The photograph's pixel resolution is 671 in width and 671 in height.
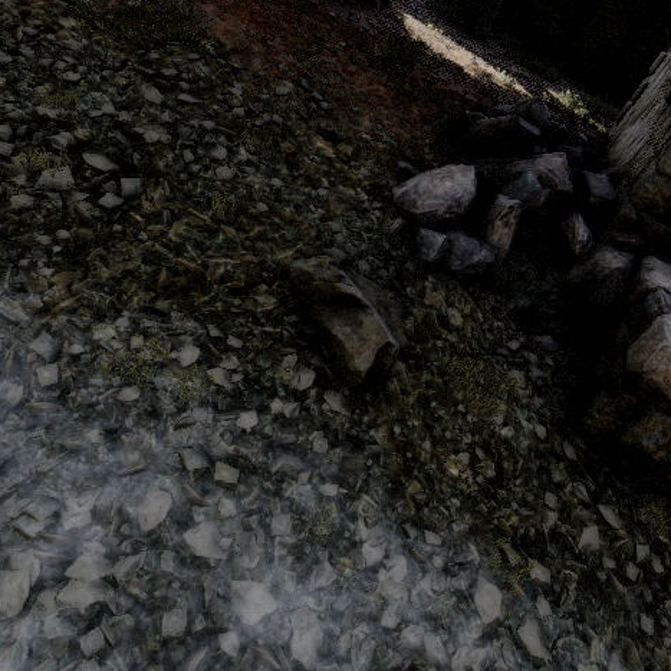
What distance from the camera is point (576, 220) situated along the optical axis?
5264 mm

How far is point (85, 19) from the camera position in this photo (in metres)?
5.50

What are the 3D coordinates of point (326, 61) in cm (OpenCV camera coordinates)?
(-10, -367, 655)

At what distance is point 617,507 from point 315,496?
112 inches

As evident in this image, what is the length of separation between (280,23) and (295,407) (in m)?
5.73

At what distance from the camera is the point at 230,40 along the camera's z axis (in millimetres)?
6101

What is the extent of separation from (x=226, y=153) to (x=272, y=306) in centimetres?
192

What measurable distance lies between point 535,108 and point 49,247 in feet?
20.5

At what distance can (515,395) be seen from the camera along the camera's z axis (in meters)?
4.36

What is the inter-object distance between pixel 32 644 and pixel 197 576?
0.86m

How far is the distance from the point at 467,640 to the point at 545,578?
82 cm

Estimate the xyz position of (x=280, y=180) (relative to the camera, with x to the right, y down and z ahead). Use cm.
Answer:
(-56, -161, 502)

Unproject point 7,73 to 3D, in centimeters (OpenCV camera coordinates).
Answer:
(-306, -242, 467)

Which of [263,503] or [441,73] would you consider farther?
[441,73]

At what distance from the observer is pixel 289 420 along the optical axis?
3.54m

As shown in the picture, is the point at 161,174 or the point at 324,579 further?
the point at 161,174

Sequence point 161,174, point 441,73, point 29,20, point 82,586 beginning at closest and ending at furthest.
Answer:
point 82,586 → point 161,174 → point 29,20 → point 441,73

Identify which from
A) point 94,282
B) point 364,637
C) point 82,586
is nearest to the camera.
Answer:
point 82,586

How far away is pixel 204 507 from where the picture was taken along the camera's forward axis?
9.86ft

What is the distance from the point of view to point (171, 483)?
3039mm

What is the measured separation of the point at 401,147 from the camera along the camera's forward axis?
5.99 m

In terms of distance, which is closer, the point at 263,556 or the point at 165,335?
the point at 263,556

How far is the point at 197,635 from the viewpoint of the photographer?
8.49 feet
